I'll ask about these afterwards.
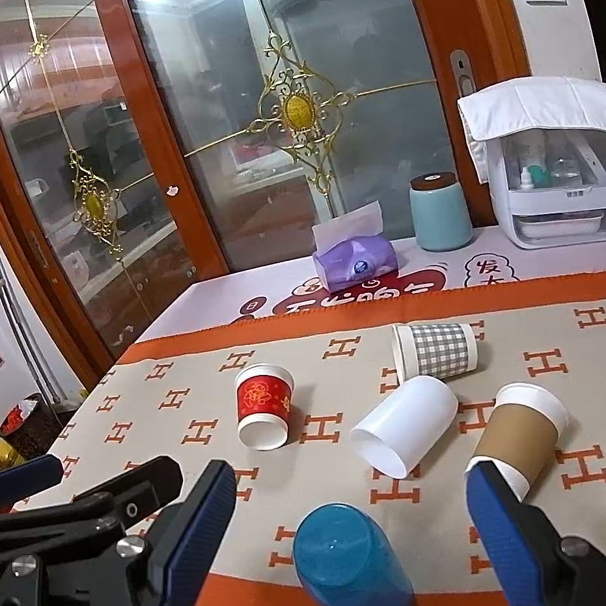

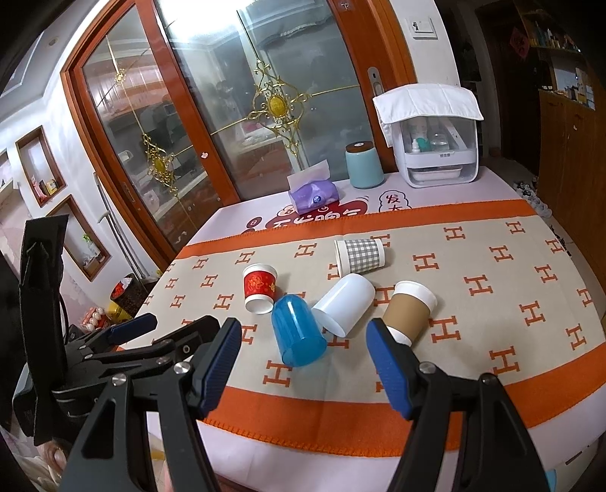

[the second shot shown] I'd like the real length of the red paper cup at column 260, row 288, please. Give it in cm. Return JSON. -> {"estimate_cm": 9.9}
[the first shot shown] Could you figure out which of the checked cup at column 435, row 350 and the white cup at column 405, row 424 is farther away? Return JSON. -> {"estimate": "checked cup"}
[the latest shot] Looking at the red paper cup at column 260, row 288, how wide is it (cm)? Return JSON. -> {"estimate_cm": 6.2}
